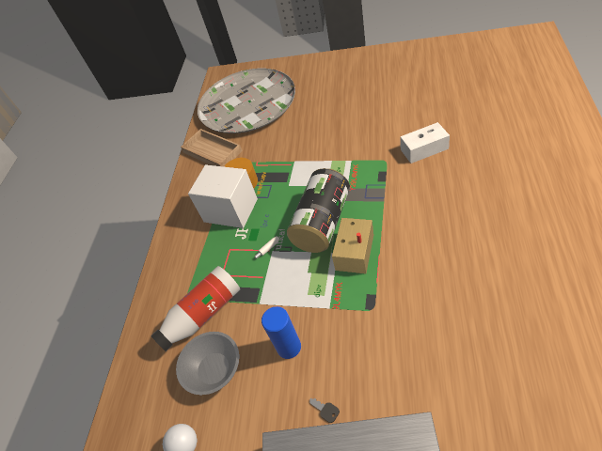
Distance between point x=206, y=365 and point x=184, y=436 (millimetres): 103
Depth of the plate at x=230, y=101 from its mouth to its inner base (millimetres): 13
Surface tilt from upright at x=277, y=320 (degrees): 90
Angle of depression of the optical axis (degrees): 50
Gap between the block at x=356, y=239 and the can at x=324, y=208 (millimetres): 7
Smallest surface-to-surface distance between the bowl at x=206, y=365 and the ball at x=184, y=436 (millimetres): 36
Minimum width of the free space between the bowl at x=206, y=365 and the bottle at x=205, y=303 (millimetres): 10
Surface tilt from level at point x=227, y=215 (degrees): 90
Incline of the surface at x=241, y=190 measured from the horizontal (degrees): 89
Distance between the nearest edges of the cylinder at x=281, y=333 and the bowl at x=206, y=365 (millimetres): 46
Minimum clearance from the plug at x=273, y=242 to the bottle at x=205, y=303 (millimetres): 55
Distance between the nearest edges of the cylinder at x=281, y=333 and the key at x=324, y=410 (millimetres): 59
